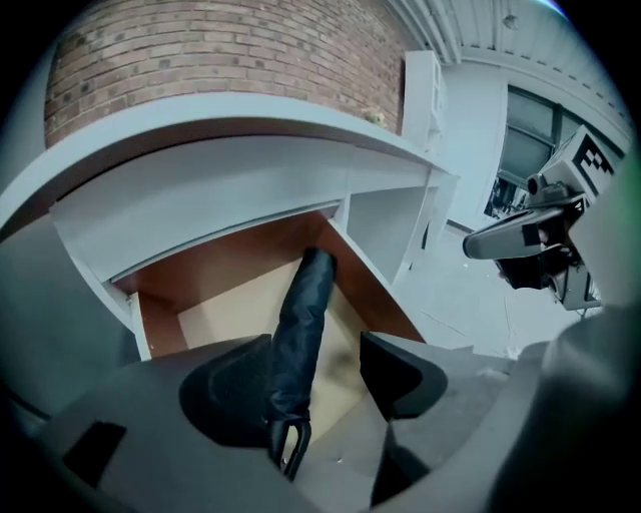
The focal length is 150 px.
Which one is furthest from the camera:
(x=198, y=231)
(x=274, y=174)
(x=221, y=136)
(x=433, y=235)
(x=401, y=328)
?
(x=433, y=235)

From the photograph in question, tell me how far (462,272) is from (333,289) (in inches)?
58.58

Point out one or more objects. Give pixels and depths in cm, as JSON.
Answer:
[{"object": "umbrella", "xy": [306, 311], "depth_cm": 18.8}]

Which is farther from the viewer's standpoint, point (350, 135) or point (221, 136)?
point (350, 135)

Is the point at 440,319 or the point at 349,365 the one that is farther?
the point at 440,319

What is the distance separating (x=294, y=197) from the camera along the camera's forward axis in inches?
6.39

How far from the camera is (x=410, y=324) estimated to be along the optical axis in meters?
0.18

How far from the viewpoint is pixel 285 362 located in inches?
5.98

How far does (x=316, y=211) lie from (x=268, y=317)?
173 mm

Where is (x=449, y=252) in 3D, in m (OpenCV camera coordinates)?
(1.352, -0.057, 1.325)

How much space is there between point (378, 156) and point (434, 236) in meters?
1.42

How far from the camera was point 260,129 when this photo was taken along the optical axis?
8.3 cm

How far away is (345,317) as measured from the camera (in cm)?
25.7

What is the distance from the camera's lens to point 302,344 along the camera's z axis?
167 mm

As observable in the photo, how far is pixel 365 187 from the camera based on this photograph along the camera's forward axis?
10.13 inches

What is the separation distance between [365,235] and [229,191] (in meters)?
0.79

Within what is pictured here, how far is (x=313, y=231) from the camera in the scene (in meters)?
0.24

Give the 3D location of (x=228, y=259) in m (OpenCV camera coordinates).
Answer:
(-0.110, 0.001, 0.165)
